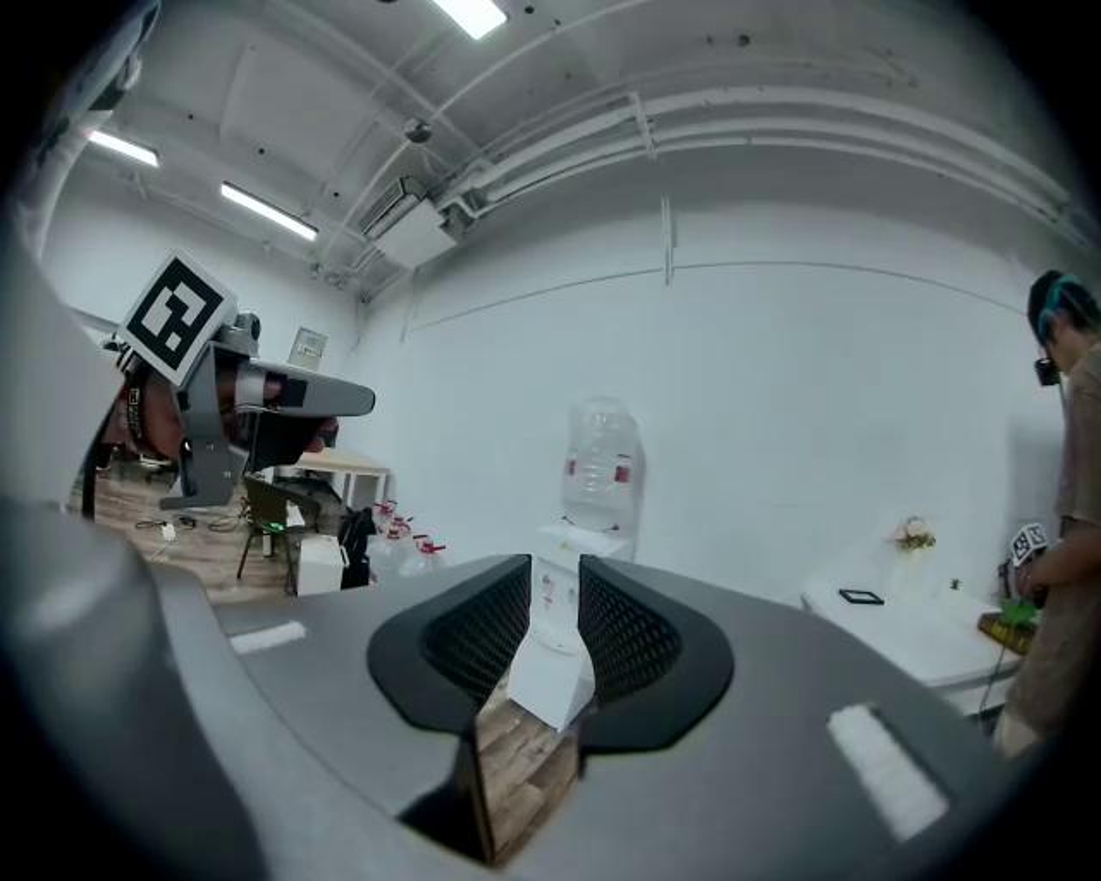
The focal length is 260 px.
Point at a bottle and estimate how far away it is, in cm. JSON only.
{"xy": [597, 482], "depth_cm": 85.8}
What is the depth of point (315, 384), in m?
0.138
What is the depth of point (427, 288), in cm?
237.3
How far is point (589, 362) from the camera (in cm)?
123.1
